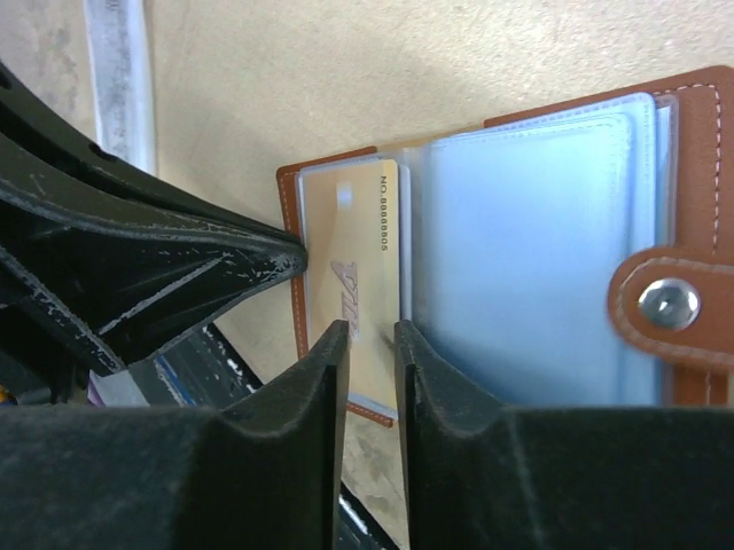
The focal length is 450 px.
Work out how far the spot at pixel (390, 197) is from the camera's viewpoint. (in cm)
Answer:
15.1 centimeters.
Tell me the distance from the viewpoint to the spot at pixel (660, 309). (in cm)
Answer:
9.7 centimeters.
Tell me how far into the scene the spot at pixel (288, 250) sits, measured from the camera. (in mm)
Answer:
178 millimeters.
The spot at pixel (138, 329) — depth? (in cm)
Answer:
16.5 centimeters.
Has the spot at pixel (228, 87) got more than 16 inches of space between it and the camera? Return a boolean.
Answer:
False
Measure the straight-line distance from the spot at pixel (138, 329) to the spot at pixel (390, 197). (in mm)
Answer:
104 millimeters.
